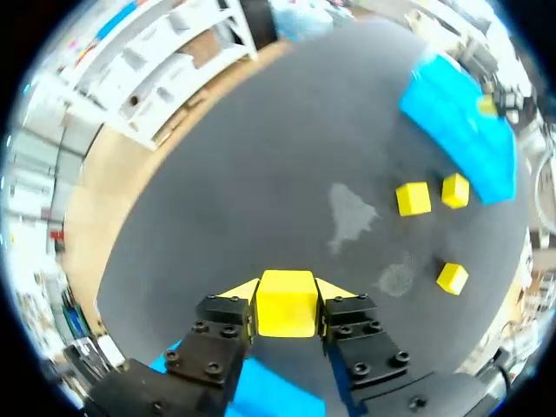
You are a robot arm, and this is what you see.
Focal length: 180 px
Which of the spot at pixel (392, 166) and the cube seen at (287, 301) is at the greater distance from the camera? Answer in a sentence. Between the spot at pixel (392, 166) and the cube seen at (287, 301), the one lying at greater depth is the spot at pixel (392, 166).
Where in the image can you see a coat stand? There isn't a coat stand in this view.
